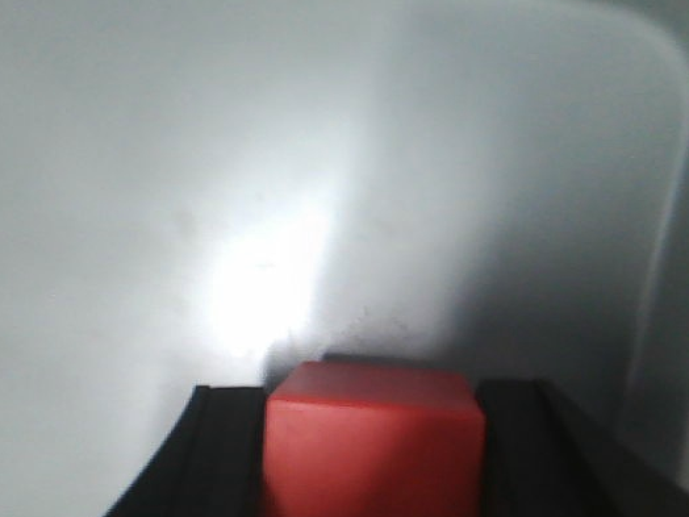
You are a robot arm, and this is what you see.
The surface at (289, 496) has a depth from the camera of 0.10 m.
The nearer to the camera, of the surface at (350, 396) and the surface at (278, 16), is the surface at (350, 396).
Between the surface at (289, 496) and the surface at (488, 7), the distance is 0.12 m.
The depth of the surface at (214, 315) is 0.16 m.
